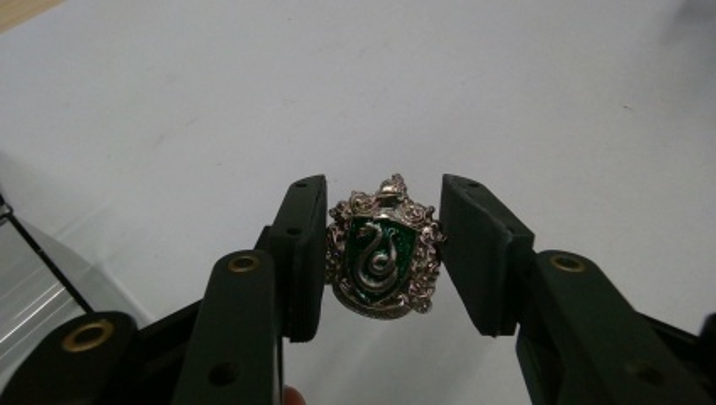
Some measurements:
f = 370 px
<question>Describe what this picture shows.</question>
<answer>A black two-jawed gripper holds a small silver and green crest with a snake on it above a plain whitish surface.</answer>
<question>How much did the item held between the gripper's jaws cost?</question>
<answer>Can't tell from the photo.</answer>
<question>Can you tell how far the silver crest badge at (384, 253) is from the camera, in inches?</question>
<answer>3.5 in</answer>
<question>What's the range from the camera to the spot at (676, 68), in inches?</question>
<answer>8.8 in</answer>
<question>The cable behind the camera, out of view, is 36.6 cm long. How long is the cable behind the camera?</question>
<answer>The cable is 36.6 cm long.</answer>
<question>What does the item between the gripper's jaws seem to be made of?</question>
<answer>It seems to be made of shiny metal.</answer>
